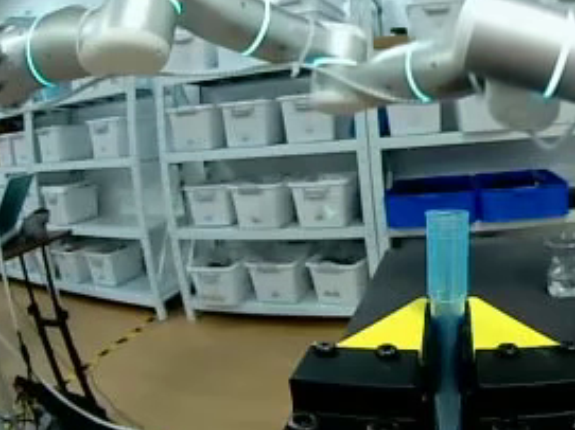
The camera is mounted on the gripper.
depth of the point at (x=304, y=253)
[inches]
102.5

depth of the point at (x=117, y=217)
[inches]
125.8

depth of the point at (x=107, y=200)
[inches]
132.0

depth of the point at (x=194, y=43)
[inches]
90.9

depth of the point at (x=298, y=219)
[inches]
94.6

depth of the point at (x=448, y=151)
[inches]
95.5

